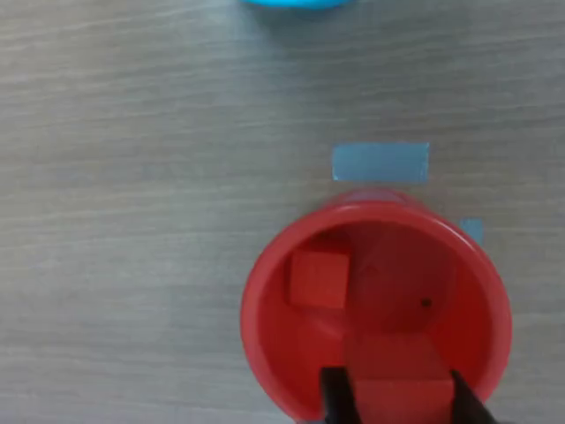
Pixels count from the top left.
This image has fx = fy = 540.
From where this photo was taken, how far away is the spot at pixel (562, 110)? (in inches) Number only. 9.2
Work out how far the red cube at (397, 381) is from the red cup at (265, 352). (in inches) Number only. 3.1
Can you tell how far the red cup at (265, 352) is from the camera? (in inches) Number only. 8.1
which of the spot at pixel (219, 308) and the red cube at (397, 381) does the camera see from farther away spot at pixel (219, 308)
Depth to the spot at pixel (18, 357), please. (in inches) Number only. 12.3
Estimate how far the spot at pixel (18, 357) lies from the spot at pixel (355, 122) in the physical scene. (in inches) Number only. 9.1
